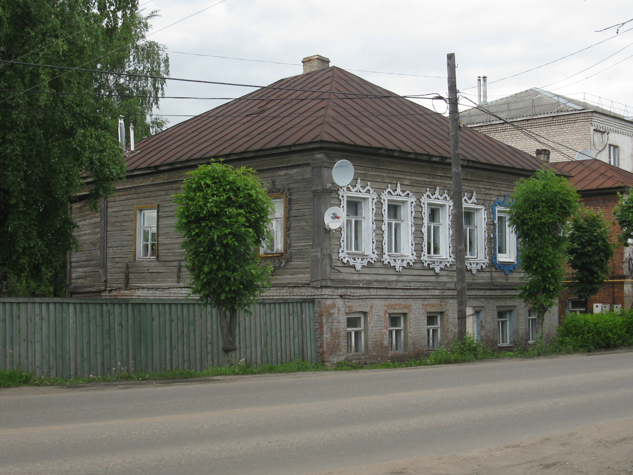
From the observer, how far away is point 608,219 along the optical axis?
40.9 metres

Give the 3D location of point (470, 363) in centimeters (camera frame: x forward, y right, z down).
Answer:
(2305, 396, 325)

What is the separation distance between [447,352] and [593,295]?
15715mm

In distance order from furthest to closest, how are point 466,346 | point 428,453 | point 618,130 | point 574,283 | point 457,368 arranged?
point 618,130, point 574,283, point 466,346, point 457,368, point 428,453

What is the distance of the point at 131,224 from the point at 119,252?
122 centimetres

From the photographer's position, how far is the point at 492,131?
5136cm

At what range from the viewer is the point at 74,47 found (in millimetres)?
23654

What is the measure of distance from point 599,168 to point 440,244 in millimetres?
16743

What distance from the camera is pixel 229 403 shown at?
43.4 ft

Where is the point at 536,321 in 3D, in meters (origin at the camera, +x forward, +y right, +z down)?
(33.19, 8.14, 3.12)

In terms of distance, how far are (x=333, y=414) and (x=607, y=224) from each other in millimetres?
25958

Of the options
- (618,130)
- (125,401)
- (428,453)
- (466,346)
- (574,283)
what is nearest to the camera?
(428,453)

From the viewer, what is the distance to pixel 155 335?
71.0ft

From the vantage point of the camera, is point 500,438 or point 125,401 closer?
point 500,438

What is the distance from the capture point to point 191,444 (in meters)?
9.67

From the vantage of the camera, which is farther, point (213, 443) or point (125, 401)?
point (125, 401)

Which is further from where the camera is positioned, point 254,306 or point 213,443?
point 254,306

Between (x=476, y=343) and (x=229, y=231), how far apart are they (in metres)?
9.46

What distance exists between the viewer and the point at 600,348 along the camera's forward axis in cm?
2955

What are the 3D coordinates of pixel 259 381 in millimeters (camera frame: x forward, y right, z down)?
(17561, -1120, 2831)

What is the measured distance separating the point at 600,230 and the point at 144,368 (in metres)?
19.6

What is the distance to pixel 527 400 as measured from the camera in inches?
543

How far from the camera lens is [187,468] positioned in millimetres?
8488
